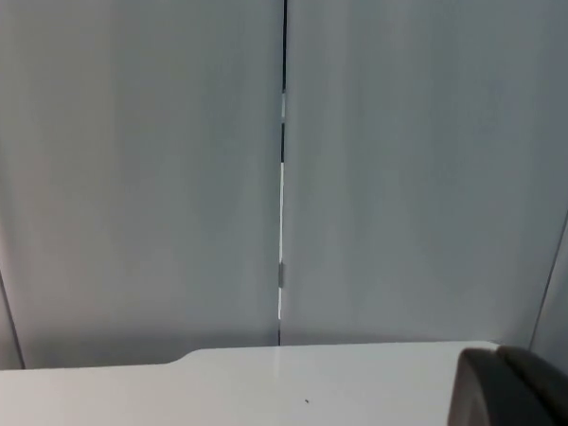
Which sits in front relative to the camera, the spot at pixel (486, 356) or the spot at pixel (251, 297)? The spot at pixel (486, 356) is the nearer one.
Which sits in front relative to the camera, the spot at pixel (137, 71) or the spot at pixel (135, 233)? The spot at pixel (137, 71) is the nearer one.
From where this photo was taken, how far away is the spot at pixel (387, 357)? About 0.884 m.
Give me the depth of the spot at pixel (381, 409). Approximately 0.789 m.
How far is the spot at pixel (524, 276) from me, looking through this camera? 0.862 m, roughly.
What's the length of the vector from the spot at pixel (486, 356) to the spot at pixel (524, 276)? I'd say 0.816 m.
